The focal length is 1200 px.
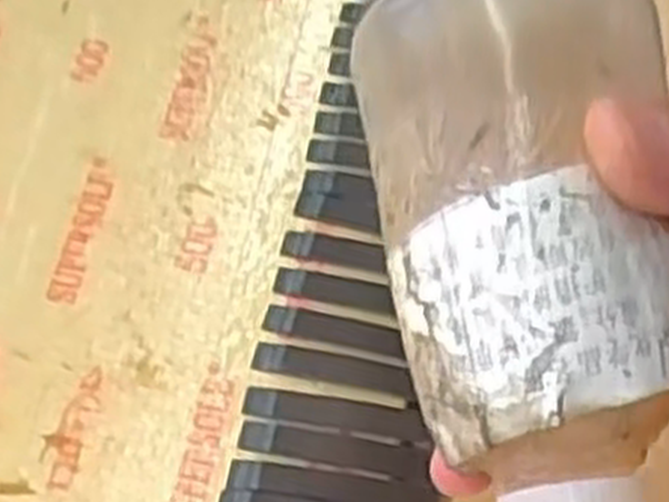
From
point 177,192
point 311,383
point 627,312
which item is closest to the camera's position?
point 627,312

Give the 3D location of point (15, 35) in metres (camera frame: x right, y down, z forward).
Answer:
(-0.110, -0.074, 0.429)

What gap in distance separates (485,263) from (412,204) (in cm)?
2.3

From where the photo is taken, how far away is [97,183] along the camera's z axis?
0.396 metres

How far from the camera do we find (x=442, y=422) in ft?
0.764

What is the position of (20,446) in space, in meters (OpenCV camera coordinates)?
(-0.090, 0.056, 0.349)

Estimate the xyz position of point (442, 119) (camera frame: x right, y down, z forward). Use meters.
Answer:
(0.021, -0.025, 0.234)

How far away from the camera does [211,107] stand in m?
0.411

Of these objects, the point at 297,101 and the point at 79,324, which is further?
the point at 297,101

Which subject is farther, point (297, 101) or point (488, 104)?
point (297, 101)

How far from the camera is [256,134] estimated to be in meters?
0.404

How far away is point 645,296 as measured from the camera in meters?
0.223

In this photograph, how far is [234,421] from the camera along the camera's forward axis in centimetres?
35.3

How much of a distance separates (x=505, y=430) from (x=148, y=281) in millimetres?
181

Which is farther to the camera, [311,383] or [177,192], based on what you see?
[177,192]

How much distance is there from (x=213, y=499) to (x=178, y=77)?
15.2cm

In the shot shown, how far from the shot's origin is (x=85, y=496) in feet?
1.117

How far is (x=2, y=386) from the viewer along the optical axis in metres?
0.360

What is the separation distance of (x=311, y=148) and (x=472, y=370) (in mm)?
189

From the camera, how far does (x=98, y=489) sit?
1.121ft

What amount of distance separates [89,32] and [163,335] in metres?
0.123

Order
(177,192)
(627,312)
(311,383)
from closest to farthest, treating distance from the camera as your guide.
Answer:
(627,312) → (311,383) → (177,192)

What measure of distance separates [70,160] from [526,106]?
213 millimetres
